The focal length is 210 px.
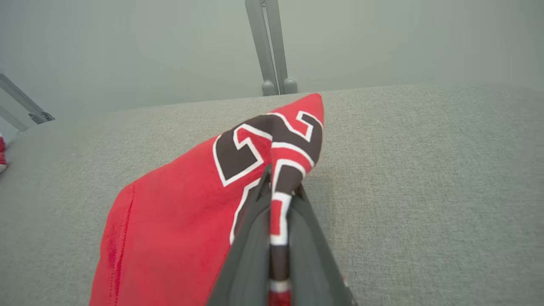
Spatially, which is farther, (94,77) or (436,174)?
(94,77)

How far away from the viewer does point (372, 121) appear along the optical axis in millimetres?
266

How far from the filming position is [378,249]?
165 millimetres

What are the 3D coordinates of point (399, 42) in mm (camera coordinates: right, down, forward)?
(316, -270, 508)

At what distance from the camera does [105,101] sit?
766mm

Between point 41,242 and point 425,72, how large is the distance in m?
0.82

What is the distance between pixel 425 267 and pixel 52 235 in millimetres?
375

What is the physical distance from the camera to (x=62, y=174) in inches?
11.69

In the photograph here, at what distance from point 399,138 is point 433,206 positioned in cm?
8.5

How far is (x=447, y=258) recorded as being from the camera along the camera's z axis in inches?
6.03

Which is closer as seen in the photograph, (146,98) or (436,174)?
(436,174)

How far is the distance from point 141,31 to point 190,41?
0.451 feet

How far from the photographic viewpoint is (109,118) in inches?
16.10

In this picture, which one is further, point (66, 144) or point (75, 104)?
point (75, 104)

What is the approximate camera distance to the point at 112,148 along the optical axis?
0.32 meters

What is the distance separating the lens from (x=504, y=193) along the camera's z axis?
0.18 metres

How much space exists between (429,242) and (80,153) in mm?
470

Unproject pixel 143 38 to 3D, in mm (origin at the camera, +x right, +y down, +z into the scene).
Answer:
(-360, -318, 574)

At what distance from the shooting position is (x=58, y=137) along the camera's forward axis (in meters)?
0.38

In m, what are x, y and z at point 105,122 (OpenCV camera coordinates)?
(-0.319, -0.057, 0.395)

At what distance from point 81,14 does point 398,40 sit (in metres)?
0.84

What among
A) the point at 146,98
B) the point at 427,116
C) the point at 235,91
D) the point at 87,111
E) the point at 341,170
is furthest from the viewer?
the point at 87,111

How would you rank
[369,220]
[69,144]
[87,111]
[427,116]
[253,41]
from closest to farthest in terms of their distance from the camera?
1. [369,220]
2. [427,116]
3. [69,144]
4. [253,41]
5. [87,111]
